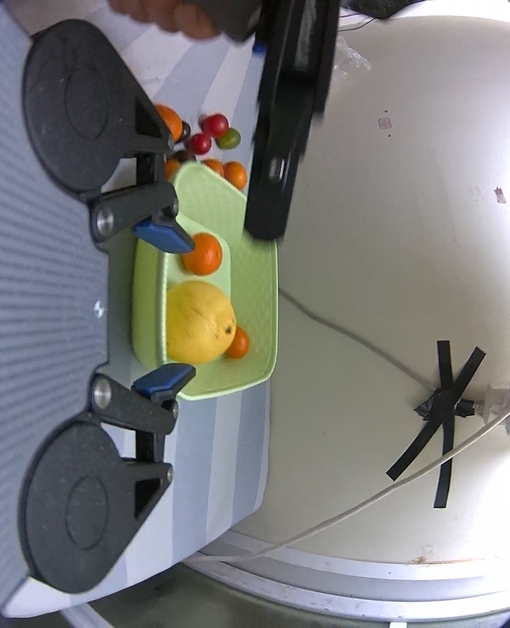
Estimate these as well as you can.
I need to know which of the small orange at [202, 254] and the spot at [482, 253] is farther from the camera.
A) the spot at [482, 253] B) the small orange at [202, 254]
A
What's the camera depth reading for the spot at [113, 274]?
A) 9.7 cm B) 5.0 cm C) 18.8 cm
C
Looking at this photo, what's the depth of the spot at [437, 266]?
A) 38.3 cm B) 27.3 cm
A
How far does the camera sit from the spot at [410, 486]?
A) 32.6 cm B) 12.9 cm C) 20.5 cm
A
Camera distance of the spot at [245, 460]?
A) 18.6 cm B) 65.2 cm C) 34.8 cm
C
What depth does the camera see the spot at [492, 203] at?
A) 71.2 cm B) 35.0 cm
B
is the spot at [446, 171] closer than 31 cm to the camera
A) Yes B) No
B
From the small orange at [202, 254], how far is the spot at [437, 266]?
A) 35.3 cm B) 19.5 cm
A
